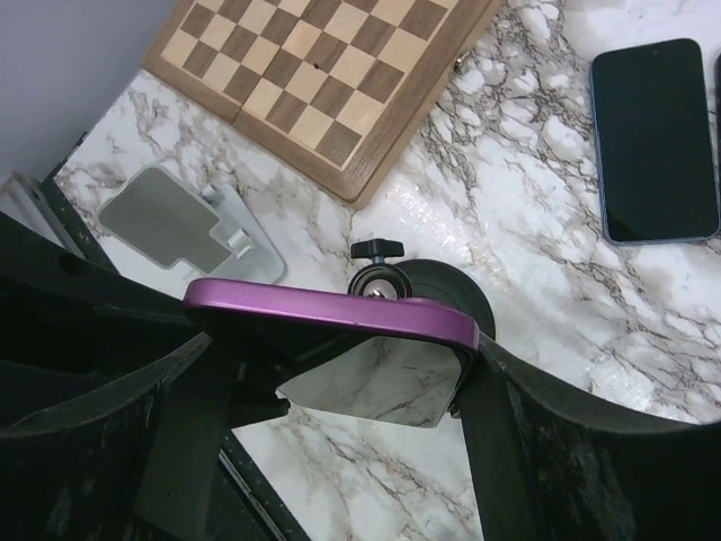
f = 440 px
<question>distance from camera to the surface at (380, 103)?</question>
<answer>0.361 meters</answer>
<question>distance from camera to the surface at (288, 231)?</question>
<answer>0.398 meters</answer>
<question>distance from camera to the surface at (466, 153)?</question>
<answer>0.360 meters</answer>
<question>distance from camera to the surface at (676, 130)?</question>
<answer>0.308 meters</answer>
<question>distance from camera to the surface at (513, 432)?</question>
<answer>0.088 meters</answer>
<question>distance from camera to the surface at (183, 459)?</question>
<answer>0.101 meters</answer>
